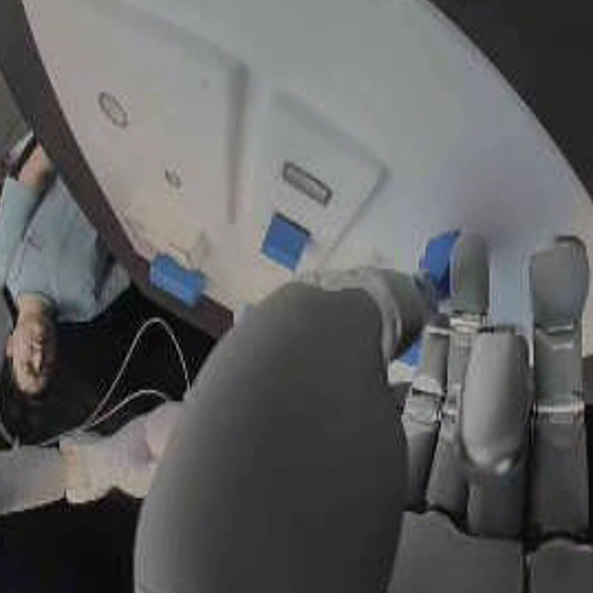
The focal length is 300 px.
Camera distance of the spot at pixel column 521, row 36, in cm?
5.8 centimetres
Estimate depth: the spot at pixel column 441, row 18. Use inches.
2.7 inches
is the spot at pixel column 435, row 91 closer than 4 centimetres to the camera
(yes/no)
No
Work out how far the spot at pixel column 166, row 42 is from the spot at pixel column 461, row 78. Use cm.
11.5 centimetres
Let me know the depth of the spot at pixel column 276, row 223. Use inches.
6.5 inches
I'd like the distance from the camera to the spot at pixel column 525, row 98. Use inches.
2.7 inches
